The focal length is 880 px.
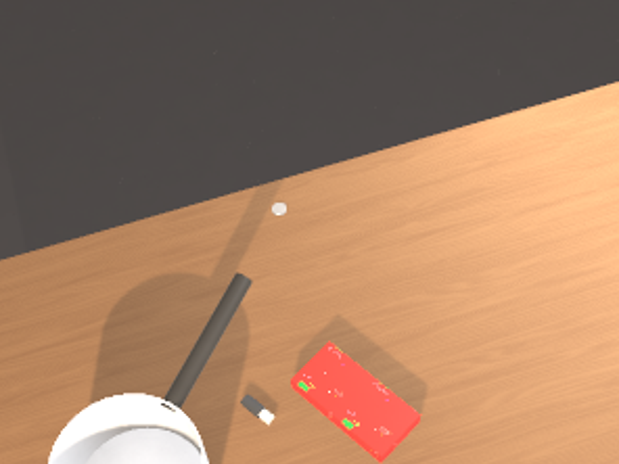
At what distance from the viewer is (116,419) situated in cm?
98.6

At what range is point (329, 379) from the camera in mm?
1029

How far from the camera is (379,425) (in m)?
0.995

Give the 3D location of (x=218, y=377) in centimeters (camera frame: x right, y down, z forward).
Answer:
(-11.1, 17.7, 106.0)

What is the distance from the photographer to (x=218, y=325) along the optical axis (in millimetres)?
973

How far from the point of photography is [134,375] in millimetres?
1065

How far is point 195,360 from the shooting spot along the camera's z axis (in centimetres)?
95.8

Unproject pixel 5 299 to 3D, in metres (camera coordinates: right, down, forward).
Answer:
(-0.397, 0.088, 1.130)

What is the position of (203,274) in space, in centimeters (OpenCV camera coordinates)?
(-13.8, 5.6, 114.1)

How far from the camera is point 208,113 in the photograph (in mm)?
2390

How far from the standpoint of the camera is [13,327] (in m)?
1.107

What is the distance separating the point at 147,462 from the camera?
99.7 centimetres
